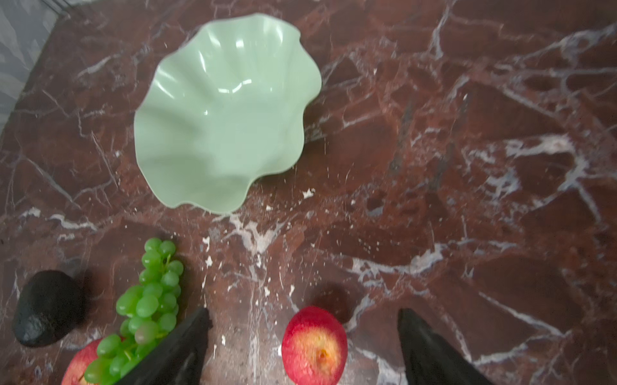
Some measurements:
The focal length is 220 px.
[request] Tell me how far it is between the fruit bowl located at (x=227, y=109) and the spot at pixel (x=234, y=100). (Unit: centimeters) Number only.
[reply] 1.6
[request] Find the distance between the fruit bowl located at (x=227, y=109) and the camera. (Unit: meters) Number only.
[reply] 0.306
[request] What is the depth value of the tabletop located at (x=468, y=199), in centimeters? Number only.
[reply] 20.9
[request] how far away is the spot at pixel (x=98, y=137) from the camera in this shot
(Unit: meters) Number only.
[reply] 0.380
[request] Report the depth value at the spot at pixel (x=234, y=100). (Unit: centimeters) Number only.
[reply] 30.7
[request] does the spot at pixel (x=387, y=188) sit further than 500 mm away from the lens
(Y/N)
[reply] N.
